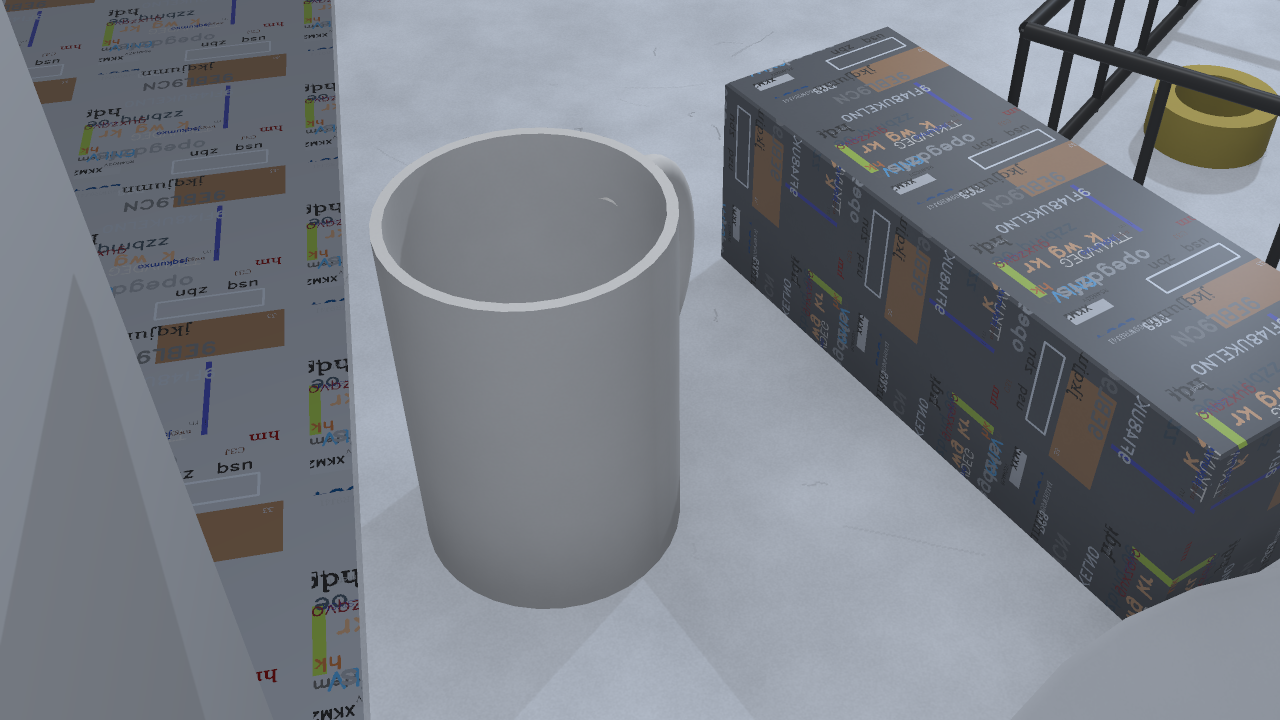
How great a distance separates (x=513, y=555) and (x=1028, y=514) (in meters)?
0.149

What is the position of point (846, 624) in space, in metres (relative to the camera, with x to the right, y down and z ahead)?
(0.057, 0.073, 0.367)

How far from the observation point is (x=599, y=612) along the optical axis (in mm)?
372

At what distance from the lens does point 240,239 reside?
174.8 cm

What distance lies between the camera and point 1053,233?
0.375m

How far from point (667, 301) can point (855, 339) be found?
0.121 m

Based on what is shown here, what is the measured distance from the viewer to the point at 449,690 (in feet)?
1.161

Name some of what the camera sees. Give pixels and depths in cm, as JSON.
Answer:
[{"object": "mug", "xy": [540, 382], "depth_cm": 31.4}]

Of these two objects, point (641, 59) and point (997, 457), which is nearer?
point (997, 457)

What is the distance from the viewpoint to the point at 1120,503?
34.7cm

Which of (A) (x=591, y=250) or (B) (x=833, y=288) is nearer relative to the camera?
(A) (x=591, y=250)

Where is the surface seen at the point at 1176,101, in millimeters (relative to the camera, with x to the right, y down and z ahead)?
(213, -103, 526)

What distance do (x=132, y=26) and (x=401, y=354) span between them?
2086 mm

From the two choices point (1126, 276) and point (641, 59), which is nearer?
point (1126, 276)

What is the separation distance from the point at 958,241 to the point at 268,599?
3.532ft

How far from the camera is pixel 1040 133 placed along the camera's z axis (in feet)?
1.353

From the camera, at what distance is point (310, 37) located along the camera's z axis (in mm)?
2146

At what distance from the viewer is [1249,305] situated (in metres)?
0.350
